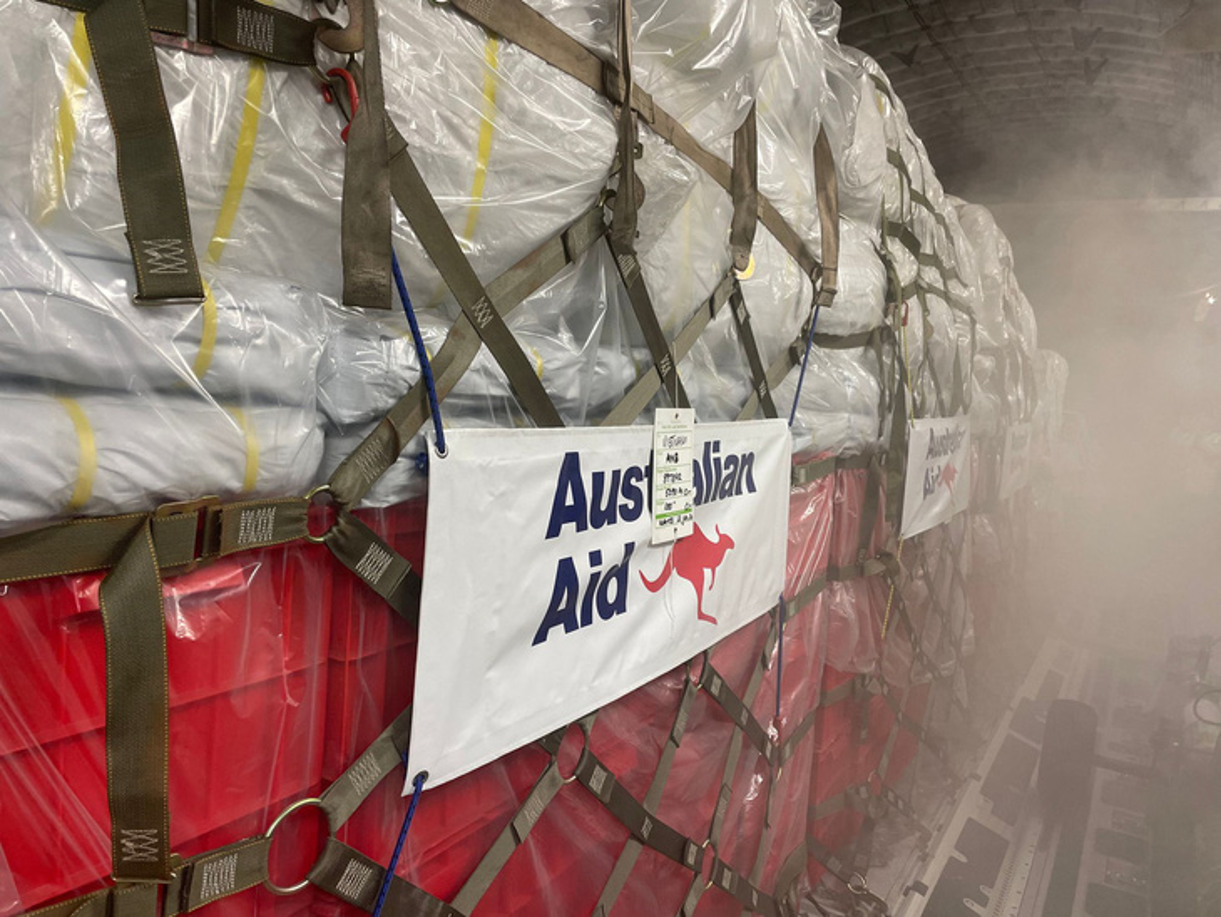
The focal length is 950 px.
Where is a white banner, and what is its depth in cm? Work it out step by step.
Location: (579, 578)
Edge pixels: (415, 681), (790, 440)
Apparent size = sqrt((790 - 415)**2 + (681 - 440)**2) = 446 px
True size ~ 66.2 cm
Depth = focal length * true size / apparent size = 950 * 66.2 / 446 = 141.0 cm
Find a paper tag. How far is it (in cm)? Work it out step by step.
Location: (673, 474)
Edge pixels: (671, 541), (674, 409)
Apparent size = sqrt((674 - 671)**2 + (541 - 409)**2) = 132 px
True size ~ 23.2 cm
Depth = focal length * true size / apparent size = 950 * 23.2 / 132 = 167.0 cm
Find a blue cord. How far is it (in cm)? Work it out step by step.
Location: (420, 353)
Edge pixels: (392, 250), (444, 454)
Apparent size = sqrt((444 - 392)**2 + (454 - 250)**2) = 211 px
True size ~ 25.8 cm
Depth = focal length * true size / apparent size = 950 * 25.8 / 211 = 116.2 cm
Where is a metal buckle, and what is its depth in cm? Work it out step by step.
Location: (273, 830)
Edge pixels: (276, 894), (305, 799)
Apparent size = sqrt((305 - 276)**2 + (894 - 799)**2) = 99 px
True size ~ 11.3 cm
Depth = focal length * true size / apparent size = 950 * 11.3 / 99 = 108.4 cm
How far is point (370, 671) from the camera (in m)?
1.188
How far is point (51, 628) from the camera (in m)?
0.911
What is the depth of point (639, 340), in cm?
162.7
